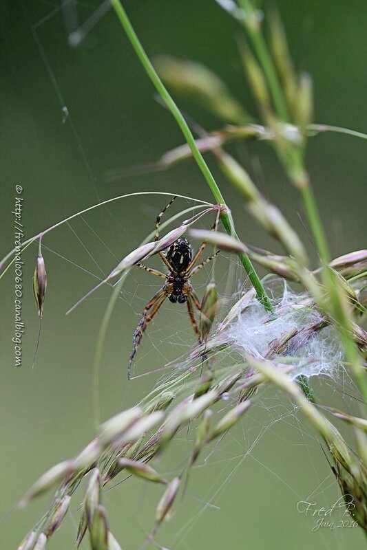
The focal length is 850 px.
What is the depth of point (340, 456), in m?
0.105
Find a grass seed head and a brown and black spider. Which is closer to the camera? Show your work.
Grass seed head: at (40, 283), depth ≈ 11.8 cm
Brown and black spider: at (173, 282), depth ≈ 14.9 cm
Depths: 11.8 < 14.9
Closer: grass seed head
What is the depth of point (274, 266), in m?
0.100
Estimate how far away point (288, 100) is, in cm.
8.5
